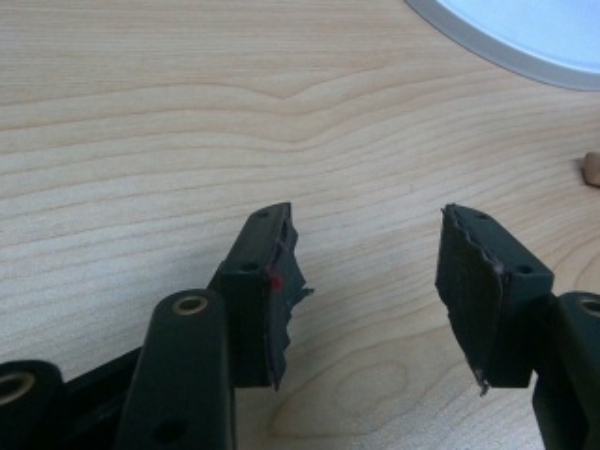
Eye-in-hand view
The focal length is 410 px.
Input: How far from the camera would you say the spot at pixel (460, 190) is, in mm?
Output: Maybe 169 mm.
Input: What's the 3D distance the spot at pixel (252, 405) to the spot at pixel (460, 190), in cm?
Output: The distance is about 11.8 cm.
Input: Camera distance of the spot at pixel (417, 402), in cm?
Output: Maybe 12.2 cm.
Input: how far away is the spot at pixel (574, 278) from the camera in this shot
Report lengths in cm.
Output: It's roughly 15.6 cm from the lens.
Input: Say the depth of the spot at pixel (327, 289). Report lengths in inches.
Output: I'd estimate 5.3 in.
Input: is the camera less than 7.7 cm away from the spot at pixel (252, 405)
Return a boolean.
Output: false
